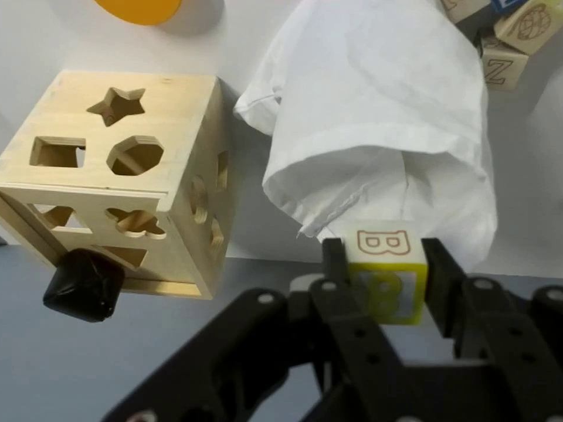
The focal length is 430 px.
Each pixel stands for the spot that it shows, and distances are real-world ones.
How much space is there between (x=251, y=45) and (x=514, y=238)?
35.8 centimetres

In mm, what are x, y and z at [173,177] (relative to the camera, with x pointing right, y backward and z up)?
(-74, -301, 23)

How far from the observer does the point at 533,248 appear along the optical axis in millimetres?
484

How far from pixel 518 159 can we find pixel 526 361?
353mm

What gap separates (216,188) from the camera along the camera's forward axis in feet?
1.287

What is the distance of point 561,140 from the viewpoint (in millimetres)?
361

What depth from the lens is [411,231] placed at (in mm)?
164

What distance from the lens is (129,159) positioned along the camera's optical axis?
1.114 feet

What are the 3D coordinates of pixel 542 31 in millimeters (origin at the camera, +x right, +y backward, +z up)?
(163, -260, 112)

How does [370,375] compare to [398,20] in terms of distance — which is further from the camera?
[398,20]

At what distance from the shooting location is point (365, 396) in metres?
0.075

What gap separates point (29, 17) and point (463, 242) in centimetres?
36.6

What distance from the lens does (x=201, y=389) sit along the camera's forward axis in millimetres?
88

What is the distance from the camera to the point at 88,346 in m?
0.556

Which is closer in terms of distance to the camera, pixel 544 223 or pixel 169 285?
pixel 169 285

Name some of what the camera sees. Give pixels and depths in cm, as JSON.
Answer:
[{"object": "wooden shape-sorter box", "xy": [96, 183], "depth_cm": 30.0}, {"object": "black block", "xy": [84, 286], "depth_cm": 34.9}]

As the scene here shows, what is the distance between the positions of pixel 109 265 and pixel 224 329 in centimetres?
29.8

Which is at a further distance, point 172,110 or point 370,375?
point 172,110
